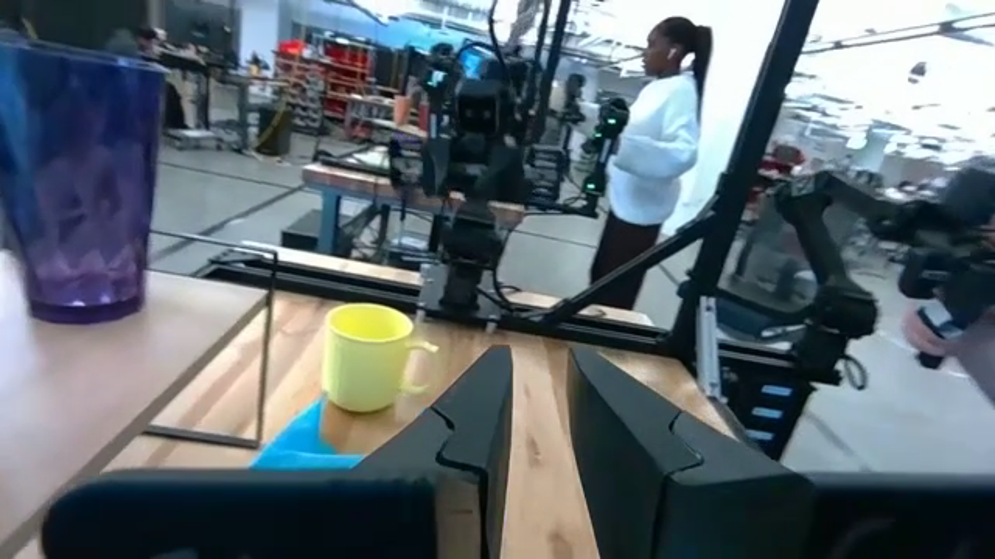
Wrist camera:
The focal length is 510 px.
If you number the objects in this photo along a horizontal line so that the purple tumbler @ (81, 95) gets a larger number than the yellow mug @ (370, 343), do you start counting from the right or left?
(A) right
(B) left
(A) right
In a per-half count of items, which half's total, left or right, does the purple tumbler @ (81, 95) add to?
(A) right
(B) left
(B) left
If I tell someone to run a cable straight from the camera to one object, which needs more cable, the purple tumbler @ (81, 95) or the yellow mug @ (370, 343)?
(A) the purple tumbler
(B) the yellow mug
(B) the yellow mug
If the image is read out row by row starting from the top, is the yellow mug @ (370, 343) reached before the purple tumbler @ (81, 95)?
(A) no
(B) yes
(A) no
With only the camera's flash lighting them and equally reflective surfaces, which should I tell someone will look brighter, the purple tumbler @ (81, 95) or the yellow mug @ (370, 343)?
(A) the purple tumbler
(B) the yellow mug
(A) the purple tumbler
